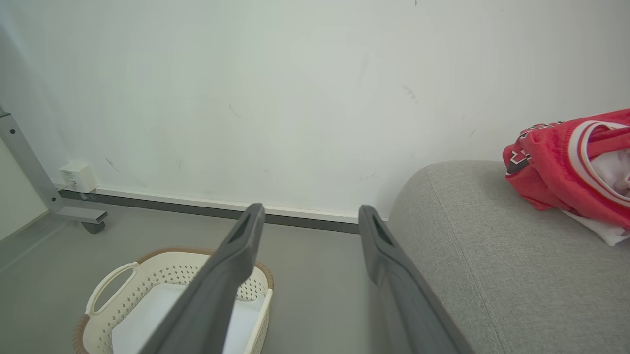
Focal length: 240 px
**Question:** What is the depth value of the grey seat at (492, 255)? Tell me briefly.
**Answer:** Roughly 25.7 centimetres.

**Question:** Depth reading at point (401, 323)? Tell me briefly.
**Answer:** It's roughly 6.2 centimetres from the lens.

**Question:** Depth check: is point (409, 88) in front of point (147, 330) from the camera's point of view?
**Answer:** No.

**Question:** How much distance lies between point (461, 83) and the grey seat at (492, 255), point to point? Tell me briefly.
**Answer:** I get 39.4 centimetres.

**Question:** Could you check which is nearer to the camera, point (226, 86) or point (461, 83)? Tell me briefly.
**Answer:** Point (461, 83) is in front.

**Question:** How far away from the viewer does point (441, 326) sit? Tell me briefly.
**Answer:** Roughly 5.6 centimetres.

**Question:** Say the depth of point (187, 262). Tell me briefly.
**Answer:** 51.5 centimetres, roughly.

